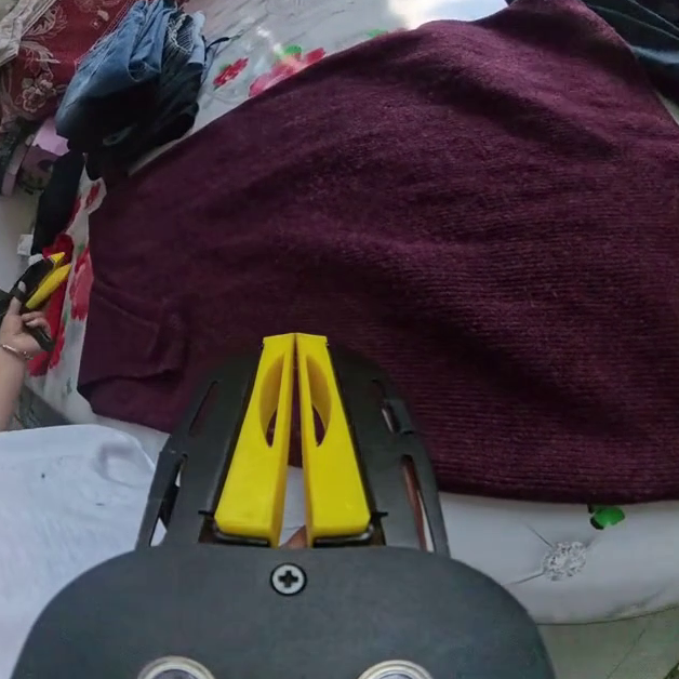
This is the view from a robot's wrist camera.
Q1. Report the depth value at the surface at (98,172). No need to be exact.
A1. 48 centimetres

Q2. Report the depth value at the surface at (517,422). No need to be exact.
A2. 19 centimetres

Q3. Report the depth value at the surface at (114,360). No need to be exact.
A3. 35 centimetres

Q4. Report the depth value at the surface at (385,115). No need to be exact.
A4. 25 centimetres

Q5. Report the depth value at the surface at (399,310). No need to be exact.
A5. 22 centimetres

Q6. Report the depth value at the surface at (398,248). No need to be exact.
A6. 22 centimetres

